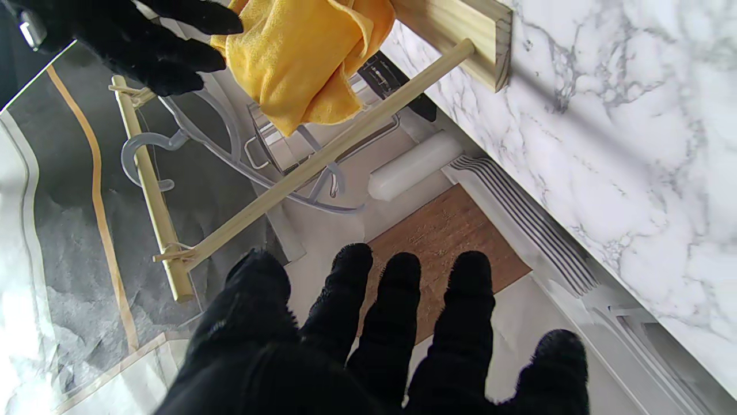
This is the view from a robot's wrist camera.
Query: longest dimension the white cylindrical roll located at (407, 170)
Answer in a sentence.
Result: At full length, the white cylindrical roll located at (407, 170) measures close to 16.3 cm.
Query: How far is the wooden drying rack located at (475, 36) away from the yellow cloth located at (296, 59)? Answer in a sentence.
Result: The actual distance between the wooden drying rack located at (475, 36) and the yellow cloth located at (296, 59) is close to 16.5 cm.
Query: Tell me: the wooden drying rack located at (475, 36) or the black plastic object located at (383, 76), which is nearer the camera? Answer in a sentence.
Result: When the wooden drying rack located at (475, 36) and the black plastic object located at (383, 76) are compared by distance to the camera, the closer is the wooden drying rack.
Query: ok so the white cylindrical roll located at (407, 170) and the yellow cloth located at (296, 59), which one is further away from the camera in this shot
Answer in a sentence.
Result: Comparing how far the white cylindrical roll located at (407, 170) and the yellow cloth located at (296, 59) are from the camera, the farther is the white cylindrical roll.
